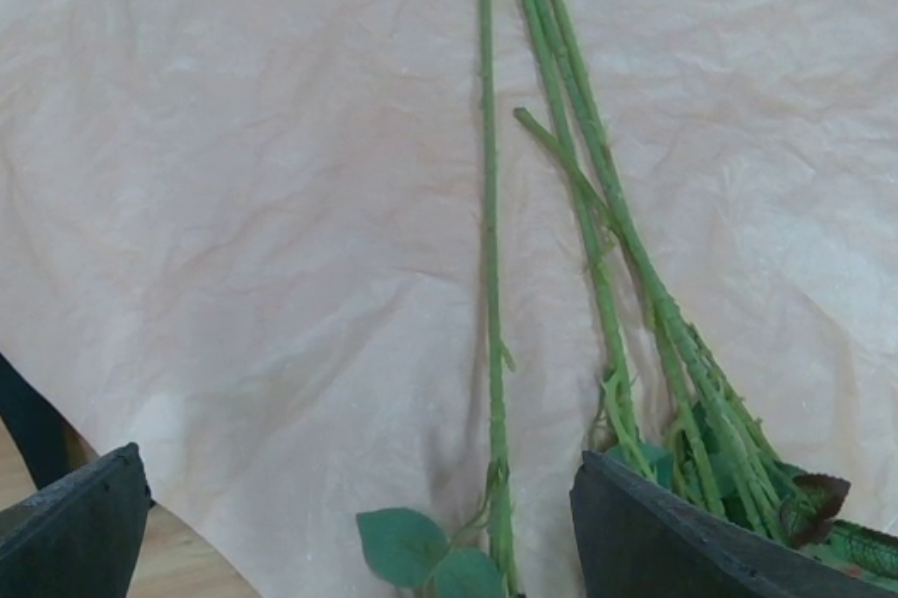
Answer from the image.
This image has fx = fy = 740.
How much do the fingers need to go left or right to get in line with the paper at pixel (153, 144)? Left: 9.4 cm.
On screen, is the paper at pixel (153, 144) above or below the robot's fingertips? Above.
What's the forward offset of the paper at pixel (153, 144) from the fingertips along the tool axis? 20.5 cm.
